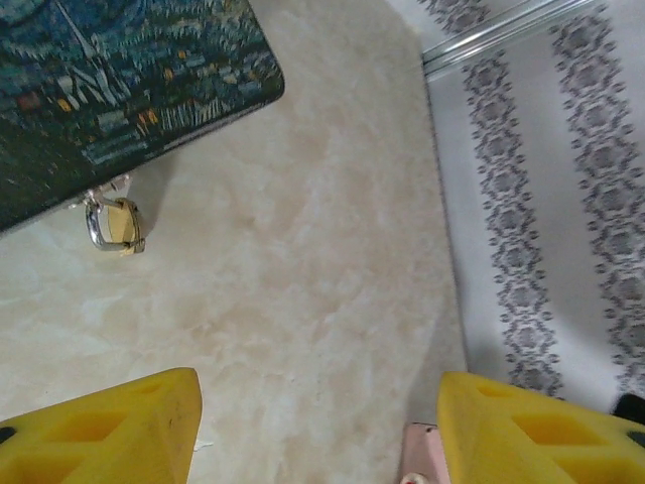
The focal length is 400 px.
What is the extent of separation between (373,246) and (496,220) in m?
0.297

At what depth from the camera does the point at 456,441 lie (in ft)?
0.273

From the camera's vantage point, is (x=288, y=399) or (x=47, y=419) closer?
(x=47, y=419)

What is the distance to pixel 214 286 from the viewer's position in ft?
0.885

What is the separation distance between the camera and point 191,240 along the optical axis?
0.861 feet

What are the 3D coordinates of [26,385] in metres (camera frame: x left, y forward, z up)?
(0.135, 0.183, -0.065)

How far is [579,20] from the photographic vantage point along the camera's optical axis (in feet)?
1.854

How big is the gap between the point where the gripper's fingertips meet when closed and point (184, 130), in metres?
0.126

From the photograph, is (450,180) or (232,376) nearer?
(232,376)

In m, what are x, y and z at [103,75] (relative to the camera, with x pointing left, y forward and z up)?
(0.079, 0.146, 0.063)

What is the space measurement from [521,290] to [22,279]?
0.608 meters

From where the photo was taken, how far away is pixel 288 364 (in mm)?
310

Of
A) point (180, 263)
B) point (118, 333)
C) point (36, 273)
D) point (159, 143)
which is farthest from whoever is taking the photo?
point (180, 263)

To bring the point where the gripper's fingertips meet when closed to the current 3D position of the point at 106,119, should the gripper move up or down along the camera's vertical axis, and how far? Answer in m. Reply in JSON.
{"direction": "up", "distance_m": 0.080}

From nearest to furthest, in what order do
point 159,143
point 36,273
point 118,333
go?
point 159,143 → point 36,273 → point 118,333

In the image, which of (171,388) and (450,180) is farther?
(450,180)

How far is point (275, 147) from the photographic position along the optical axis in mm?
340

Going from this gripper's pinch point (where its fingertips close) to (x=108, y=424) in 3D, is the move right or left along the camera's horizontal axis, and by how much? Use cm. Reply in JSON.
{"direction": "left", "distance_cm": 3.9}

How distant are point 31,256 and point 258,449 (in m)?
0.188

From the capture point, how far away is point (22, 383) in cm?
18.2

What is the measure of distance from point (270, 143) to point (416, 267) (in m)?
0.261

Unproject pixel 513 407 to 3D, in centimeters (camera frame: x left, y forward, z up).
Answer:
(-3.6, 7.2, -3.0)

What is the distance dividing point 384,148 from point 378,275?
0.163 m

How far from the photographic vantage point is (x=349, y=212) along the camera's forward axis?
407 millimetres

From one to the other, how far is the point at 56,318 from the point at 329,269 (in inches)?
8.77

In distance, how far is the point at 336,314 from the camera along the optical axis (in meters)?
0.364

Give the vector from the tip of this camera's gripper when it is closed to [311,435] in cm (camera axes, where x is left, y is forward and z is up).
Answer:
(0.4, 22.2, -11.7)
